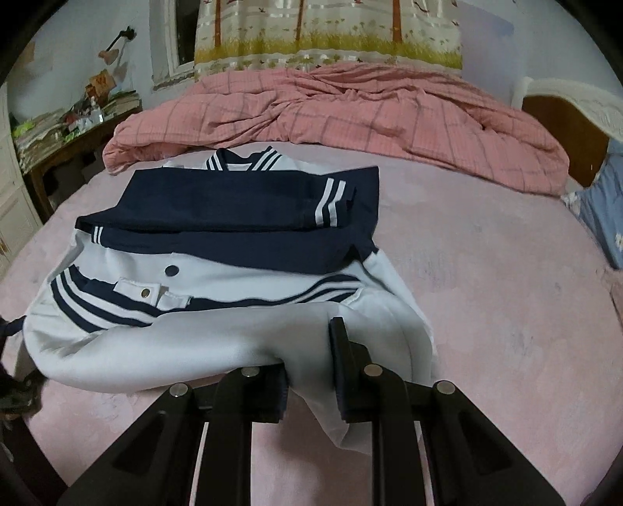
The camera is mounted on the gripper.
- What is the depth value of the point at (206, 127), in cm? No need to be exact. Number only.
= 58
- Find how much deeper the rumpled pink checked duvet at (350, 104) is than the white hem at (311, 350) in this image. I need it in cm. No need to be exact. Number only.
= 42
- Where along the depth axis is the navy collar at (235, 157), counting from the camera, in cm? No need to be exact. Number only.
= 51
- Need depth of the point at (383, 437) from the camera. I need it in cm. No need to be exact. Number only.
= 5
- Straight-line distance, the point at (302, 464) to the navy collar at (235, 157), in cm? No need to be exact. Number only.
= 57
